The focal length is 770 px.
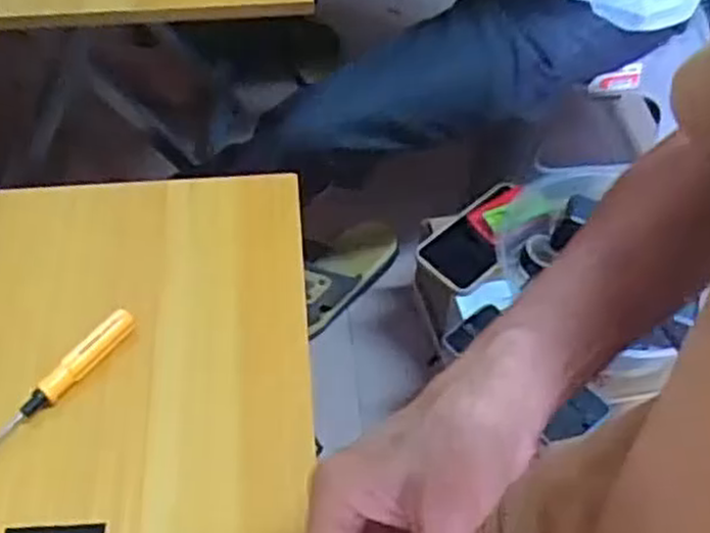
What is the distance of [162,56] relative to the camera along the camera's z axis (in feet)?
3.995

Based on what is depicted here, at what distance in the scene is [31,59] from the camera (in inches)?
42.30

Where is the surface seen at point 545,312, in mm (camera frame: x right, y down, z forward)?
(77, 18, 333)

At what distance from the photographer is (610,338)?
358 millimetres

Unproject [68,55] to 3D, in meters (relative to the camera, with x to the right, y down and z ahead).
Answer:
(-0.428, -0.315, 1.085)

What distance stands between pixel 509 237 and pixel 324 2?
0.574m

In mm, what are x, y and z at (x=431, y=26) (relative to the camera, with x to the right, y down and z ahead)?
(87, -284, 896)

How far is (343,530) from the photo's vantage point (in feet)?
0.975

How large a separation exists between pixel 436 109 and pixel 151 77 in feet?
2.019

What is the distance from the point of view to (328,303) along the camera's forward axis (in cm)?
103.8

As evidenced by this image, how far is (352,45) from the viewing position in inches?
52.75

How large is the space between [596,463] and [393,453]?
17.1 cm

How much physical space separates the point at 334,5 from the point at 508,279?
61.2 cm

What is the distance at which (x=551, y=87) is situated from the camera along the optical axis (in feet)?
2.928

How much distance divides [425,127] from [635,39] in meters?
0.270

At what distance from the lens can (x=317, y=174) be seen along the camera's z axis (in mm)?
857

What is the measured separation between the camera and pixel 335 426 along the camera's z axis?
0.998m

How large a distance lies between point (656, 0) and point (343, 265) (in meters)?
0.495
